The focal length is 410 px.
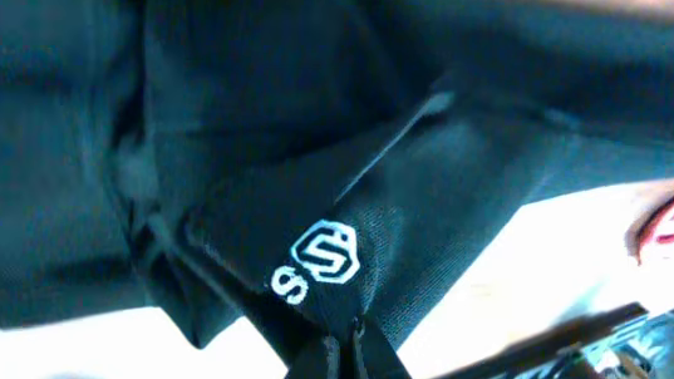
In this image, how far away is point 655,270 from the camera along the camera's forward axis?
57.3cm

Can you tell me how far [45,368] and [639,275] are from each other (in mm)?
674

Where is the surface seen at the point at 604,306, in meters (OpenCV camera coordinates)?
(0.373, 0.164, 0.553)

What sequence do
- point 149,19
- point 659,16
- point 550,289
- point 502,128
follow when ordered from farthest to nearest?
1. point 550,289
2. point 659,16
3. point 502,128
4. point 149,19

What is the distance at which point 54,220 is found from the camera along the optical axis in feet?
0.592

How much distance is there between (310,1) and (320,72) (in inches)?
1.31

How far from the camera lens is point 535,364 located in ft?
1.560

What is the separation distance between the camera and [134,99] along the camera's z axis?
0.580 feet

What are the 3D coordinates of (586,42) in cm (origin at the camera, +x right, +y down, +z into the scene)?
(17.5, -10.4, 28.0)

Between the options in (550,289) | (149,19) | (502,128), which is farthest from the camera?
(550,289)

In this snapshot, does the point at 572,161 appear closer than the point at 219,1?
No

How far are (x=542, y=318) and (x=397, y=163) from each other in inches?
14.55

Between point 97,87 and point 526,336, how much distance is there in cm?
50.8

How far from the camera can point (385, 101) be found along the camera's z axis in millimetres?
230

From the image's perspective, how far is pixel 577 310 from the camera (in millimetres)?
519

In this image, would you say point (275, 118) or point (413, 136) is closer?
point (275, 118)

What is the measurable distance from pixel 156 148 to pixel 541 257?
14.69 inches

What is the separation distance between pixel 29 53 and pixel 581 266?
519 millimetres

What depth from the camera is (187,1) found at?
16.9 cm

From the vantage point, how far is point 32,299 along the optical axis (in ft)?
0.628

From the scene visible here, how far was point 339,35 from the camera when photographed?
20.6cm

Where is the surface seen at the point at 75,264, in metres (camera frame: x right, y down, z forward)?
(-0.124, 0.035, 0.195)

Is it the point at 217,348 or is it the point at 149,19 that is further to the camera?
the point at 217,348
